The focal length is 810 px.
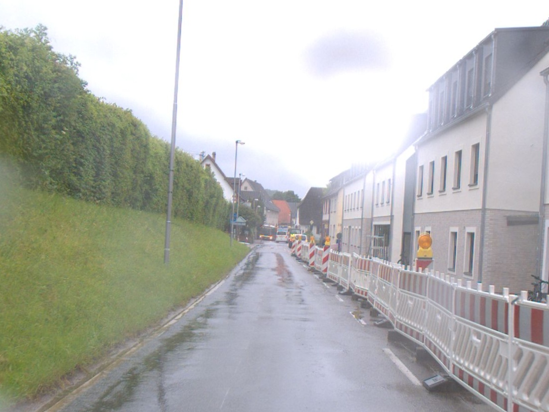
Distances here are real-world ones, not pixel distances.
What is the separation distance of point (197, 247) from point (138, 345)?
2242 cm

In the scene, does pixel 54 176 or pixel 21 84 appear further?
pixel 54 176

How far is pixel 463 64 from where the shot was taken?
3165cm

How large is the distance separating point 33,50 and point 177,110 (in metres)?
3.96

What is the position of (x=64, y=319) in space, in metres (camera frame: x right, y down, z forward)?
(-2.59, 1.33, 9.86)

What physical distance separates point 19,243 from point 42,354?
3506mm

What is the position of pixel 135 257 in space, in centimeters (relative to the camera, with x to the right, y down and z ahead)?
(-316, 111, 1830)

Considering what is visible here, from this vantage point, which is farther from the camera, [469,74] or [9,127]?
[469,74]

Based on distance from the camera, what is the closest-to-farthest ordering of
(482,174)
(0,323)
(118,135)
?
(0,323), (482,174), (118,135)

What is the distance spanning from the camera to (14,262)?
1059 cm

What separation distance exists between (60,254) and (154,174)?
25298 mm

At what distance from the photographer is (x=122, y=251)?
693 inches

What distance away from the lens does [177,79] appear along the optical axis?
21556 millimetres

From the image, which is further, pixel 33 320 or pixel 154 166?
pixel 154 166

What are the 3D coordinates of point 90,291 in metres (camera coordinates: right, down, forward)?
(-2.75, 1.22, 11.98)

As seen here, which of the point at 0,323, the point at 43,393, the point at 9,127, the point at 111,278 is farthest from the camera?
the point at 9,127

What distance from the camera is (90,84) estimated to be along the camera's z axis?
75.8 ft

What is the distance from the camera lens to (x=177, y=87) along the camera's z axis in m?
21.5

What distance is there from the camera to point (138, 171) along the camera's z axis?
34.9 m

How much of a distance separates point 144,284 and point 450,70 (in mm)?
20869

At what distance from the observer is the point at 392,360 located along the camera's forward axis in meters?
12.0

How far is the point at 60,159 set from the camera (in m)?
23.4

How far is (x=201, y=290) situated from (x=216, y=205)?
186 feet
